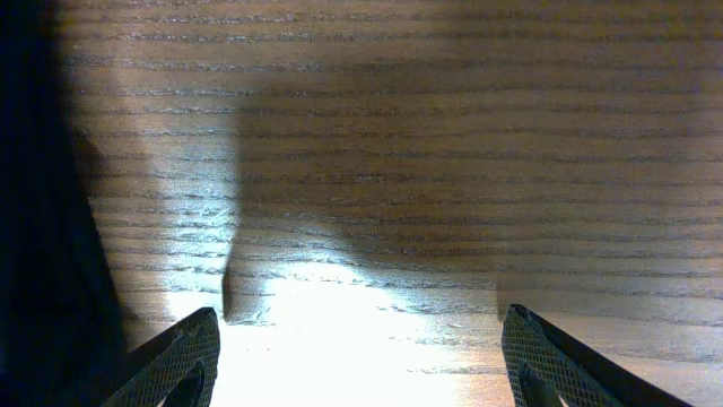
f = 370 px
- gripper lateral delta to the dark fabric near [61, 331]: 80 millimetres to the left.
